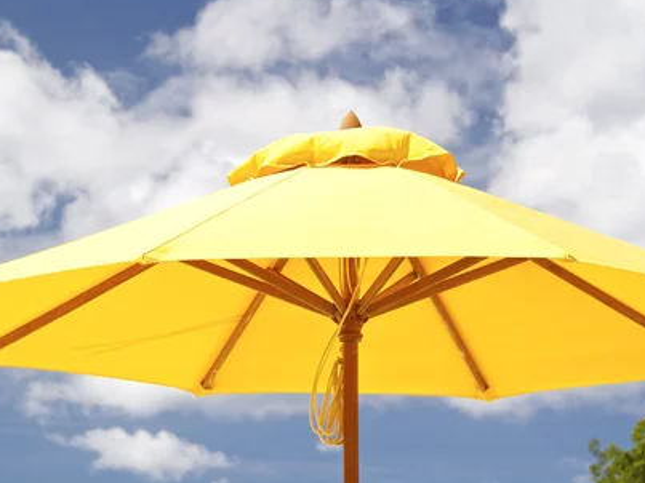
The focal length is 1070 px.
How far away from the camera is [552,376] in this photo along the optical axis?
4909 millimetres

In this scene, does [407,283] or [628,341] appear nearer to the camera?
[407,283]

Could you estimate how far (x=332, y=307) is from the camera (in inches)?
152

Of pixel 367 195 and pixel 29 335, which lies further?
pixel 29 335

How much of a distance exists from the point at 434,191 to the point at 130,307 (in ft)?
5.87

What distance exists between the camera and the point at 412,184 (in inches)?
128

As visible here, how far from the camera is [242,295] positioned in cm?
484

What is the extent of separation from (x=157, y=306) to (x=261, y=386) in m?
0.81

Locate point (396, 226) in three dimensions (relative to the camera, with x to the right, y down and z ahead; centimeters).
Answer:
(20, -4, 283)

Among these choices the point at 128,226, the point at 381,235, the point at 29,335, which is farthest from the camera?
the point at 29,335

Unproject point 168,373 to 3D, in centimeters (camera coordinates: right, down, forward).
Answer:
(-72, 62, 498)

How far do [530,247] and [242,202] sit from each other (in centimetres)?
89

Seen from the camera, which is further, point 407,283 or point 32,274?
point 407,283

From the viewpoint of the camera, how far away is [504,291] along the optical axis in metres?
4.65

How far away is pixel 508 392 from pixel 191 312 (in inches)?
61.1

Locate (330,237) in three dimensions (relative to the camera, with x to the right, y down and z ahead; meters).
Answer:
(0.02, -0.01, 2.76)

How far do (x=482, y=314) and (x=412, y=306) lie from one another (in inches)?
14.1

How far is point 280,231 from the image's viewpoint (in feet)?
9.26

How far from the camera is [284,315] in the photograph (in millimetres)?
4991

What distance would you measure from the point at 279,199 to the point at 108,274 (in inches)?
44.9

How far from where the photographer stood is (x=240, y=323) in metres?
4.92

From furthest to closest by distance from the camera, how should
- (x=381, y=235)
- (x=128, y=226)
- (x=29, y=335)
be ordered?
(x=29, y=335) → (x=128, y=226) → (x=381, y=235)

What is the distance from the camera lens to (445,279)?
12.1 ft
